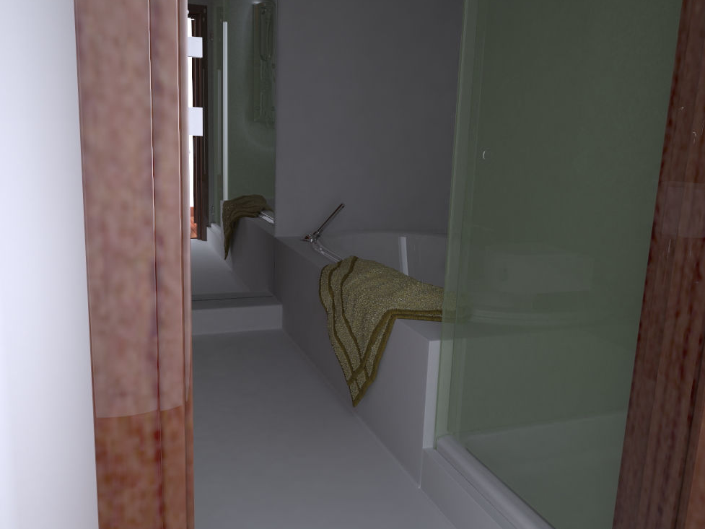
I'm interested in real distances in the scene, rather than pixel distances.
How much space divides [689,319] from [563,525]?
2.22 feet

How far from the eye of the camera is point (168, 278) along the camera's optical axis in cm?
58

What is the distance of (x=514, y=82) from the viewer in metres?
1.47

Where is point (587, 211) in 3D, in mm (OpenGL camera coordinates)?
(465, 104, -1268)

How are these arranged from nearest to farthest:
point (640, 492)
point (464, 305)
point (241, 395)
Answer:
point (640, 492) → point (464, 305) → point (241, 395)

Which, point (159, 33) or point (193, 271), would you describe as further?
point (193, 271)

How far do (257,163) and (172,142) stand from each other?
276cm

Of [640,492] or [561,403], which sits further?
[561,403]

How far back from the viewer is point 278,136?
330cm

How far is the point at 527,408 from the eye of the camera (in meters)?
1.47

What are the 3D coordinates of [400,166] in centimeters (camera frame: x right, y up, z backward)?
(27, 55, -358)

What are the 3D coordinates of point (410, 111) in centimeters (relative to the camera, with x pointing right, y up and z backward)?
(32, 85, -353)

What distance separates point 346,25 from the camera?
3307 millimetres

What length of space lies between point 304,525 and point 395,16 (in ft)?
8.71

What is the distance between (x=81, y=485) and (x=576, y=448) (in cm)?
102

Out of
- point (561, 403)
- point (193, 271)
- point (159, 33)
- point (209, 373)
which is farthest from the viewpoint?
point (193, 271)

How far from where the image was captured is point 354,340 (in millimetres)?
2246

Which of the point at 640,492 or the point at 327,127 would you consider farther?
the point at 327,127

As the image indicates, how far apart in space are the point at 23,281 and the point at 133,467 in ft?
0.65

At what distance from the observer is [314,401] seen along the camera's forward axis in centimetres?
245

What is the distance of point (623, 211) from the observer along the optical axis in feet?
3.86

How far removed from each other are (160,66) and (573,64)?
99 centimetres

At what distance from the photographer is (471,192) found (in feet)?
5.46
